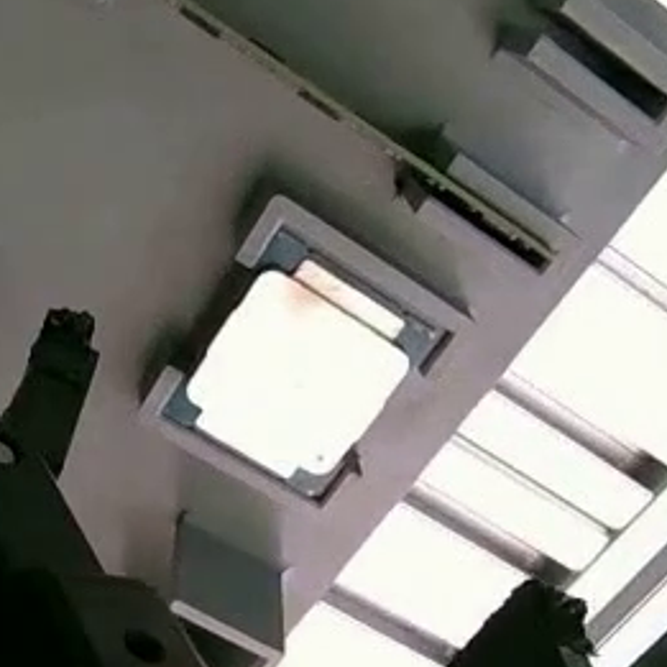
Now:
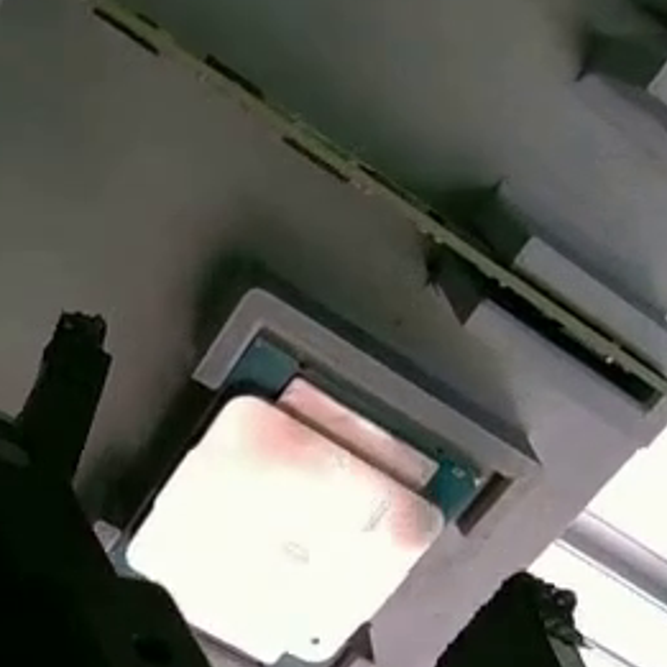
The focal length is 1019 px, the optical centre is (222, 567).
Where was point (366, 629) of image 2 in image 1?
[356, 450]
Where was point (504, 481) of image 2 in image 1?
[451, 335]
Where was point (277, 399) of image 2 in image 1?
[293, 275]
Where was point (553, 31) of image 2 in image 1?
[475, 21]
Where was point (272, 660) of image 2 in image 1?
[288, 475]
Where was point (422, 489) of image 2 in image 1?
[394, 340]
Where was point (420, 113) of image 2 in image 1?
[388, 76]
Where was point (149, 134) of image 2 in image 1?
[207, 91]
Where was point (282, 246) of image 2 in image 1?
[296, 169]
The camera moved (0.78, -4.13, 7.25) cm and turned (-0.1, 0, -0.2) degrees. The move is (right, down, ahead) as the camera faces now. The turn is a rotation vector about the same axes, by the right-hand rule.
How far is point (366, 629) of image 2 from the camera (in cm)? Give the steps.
Same point in image 1: (356, 450)
Lens distortion: small
Without the rotation = (356, 450) rotated by (0.1, 0, 0.2) degrees = (356, 449)
Parallax in y = 449 − 629 = -180 px
Pixels from centre = 449 − 567 = -118 px
Depth = (focal length × move down − pixels from centre × move ahead) / parallax = (1019 × (-4.13) − (-118) × 7.25) / (-180) = (-4208.47 − (-855.5)) / (-180) = -3352.97 / (-180) = 18.6 cm
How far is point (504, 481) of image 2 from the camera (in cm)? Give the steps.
Same point in image 1: (451, 335)
Lens distortion: small
Without the rotation = (451, 335) rotated by (0.1, 0, 0.2) degrees = (452, 334)
Parallax in y = 334 − 481 = -147 px
Pixels from centre = 334 − 567 = -233 px
Depth = (focal length × move down − pixels from centre × move ahead) / parallax = (1019 × (-4.13) − (-233) × 7.25) / (-147) = (-4208.47 − (-1689.25)) / (-147) = -2519.22 / (-147) = 17.1 cm
